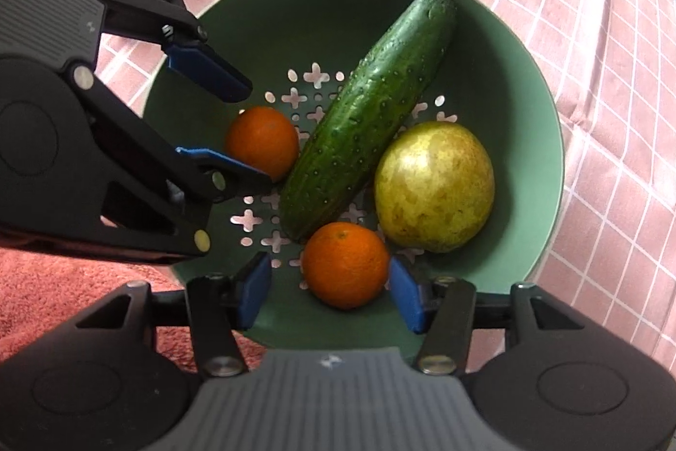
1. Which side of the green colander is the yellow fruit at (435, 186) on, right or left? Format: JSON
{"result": "right"}
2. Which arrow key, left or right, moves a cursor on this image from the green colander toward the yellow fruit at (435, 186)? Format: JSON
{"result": "right"}
